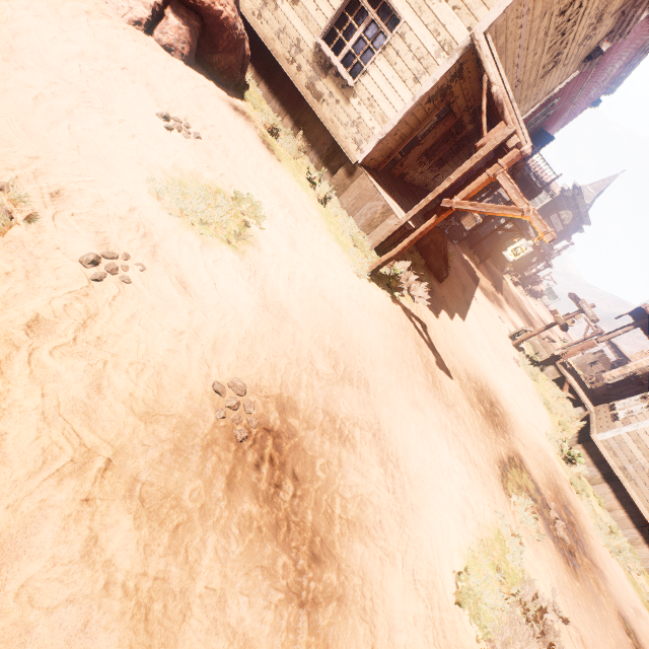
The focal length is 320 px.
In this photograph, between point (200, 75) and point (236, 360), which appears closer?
point (236, 360)

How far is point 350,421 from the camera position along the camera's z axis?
4176 millimetres

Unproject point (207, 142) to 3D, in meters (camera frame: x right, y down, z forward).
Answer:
(-1.95, -3.03, 5.40)

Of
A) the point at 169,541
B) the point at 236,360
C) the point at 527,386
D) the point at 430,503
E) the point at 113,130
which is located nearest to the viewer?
the point at 169,541

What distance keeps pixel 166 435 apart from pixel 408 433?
11.8 feet

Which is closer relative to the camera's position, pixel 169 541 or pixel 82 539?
pixel 82 539

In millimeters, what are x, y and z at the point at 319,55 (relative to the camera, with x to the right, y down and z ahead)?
(-106, -6236, 7516)

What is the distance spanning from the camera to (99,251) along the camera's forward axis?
3.00 meters

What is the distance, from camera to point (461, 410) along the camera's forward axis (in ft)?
22.7

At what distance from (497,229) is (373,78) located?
1668 cm

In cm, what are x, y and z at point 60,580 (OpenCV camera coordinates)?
(-145, 141, 179)

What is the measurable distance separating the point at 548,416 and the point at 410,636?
39.0ft

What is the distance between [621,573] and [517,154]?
35.9 ft

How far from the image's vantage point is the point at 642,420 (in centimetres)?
1061

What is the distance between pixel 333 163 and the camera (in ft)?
26.9

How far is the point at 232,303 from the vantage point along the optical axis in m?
3.82

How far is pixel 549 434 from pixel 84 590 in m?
12.4

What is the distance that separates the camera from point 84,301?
2643 mm

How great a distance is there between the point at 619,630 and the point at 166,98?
13.1 metres

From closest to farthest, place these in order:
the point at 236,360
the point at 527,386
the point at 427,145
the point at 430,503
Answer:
the point at 236,360
the point at 430,503
the point at 427,145
the point at 527,386

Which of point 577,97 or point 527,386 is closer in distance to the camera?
point 527,386

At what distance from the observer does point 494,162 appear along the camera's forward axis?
8922mm

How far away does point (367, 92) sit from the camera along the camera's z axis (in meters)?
7.28
